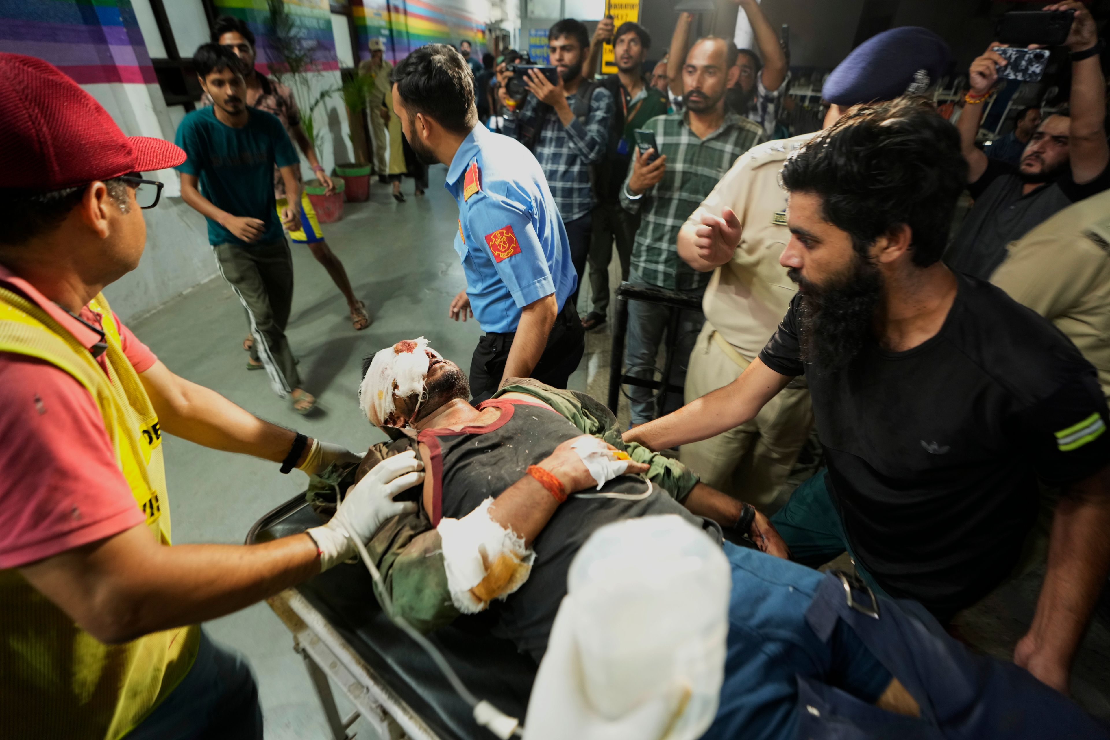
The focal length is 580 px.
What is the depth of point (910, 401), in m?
1.059
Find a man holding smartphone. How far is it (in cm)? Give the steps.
Position in the image: (674, 200)
Opposite edges: (634, 423), (710, 37)
Apparent size = sqrt((710 - 634)^2 + (423 - 37)^2) = 393 px
Real size ≈ 143.1 cm
Distance from the camera = focal length * real size / apparent size = 580 * 143.1 / 393 = 211.2 cm
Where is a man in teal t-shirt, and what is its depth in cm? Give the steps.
Position in the image: (247, 210)
Opposite edges: (210, 43), (293, 410)
Apparent size = sqrt((293 - 210)^2 + (410 - 43)^2) = 376 px
Real size ≈ 144.7 cm
Distance from the camera = focal length * real size / apparent size = 580 * 144.7 / 376 = 223.2 cm
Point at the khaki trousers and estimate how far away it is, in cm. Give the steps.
Position in the image: (750, 442)
Opposite edges: (704, 326), (775, 506)
Apparent size = sqrt((775 - 704)^2 + (506 - 326)^2) = 193 px
Real size ≈ 56.1 cm
Distance from the camera = focal length * real size / apparent size = 580 * 56.1 / 193 = 168.6 cm
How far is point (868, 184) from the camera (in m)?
0.997
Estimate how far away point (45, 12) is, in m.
2.409
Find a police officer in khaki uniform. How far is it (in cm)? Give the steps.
Position in the image: (765, 283)
Opposite edges: (705, 483), (881, 33)
Apparent size = sqrt((881 - 705)^2 + (483 - 33)^2) = 483 px
Real size ≈ 126.9 cm
Distance from the camera = focal length * real size / apparent size = 580 * 126.9 / 483 = 152.4 cm
